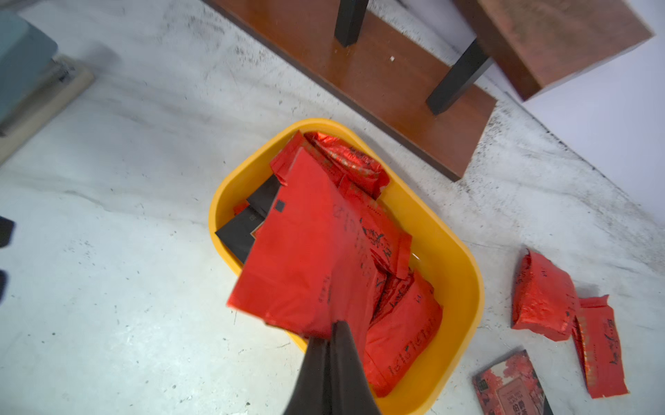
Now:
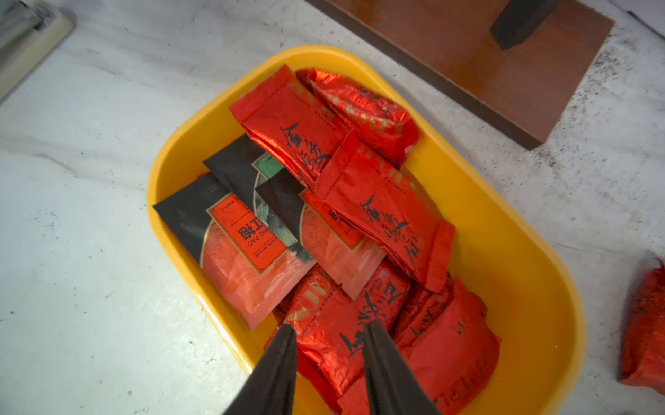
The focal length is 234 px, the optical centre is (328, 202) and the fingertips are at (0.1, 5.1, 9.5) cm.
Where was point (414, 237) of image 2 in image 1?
[388, 244]
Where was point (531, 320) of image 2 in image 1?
[459, 291]
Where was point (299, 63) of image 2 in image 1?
[306, 128]
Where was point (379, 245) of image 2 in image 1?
[367, 250]
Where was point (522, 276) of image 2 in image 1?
[453, 264]
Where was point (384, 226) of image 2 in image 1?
[370, 238]
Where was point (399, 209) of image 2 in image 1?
[378, 226]
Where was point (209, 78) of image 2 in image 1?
[223, 127]
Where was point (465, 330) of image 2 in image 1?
[422, 300]
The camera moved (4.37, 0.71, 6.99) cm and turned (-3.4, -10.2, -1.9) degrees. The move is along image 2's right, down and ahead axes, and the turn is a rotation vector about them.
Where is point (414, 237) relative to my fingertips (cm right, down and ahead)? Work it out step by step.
Match in image 1: (388, 244)
Lens distortion: small
Without the rotation = (388, 244) rotated by (3.4, 10.2, 1.9) degrees = (433, 235)
Shift in x = 433 - 414 = 19 px
Pixels from centre = 433 - 328 = 105 px
Depth = (focal length * move right - pixels from centre * move ahead) / shift = (234 * 4.37 - 105 * 6.99) / 19 = (1022.58 - 733.95) / 19 = 288.63 / 19 = 15.2 cm
Right of the camera ~ 5.6 cm
Down from the camera ~ 2.1 cm
Offset = (right, down, depth) - fingertips = (5.6, 2.1, 15.2) - (0.1, 5.1, 9.5) = (5.5, -3.0, 5.7) cm
Between the fingers? no
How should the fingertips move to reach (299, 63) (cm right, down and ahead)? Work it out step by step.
Match in image 1: (306, 128)
Lens distortion: small
Without the rotation = (306, 128) rotated by (3.4, 10.2, 1.9) degrees = (351, 112)
Shift in x = 351 - 299 = 52 px
Pixels from centre = 351 - 328 = 23 px
Depth = (focal length * move right - pixels from centre * move ahead) / shift = (234 * 4.37 - 23 * 6.99) / 52 = (1022.58 - 160.77) / 52 = 861.81 / 52 = 16.6 cm
Right of the camera ~ -2.1 cm
Down from the camera ~ -9.3 cm
Offset = (right, down, depth) - fingertips = (-2.1, -9.3, 16.6) - (0.1, 5.1, 9.5) = (-2.2, -14.4, 7.1) cm
Between the fingers? no
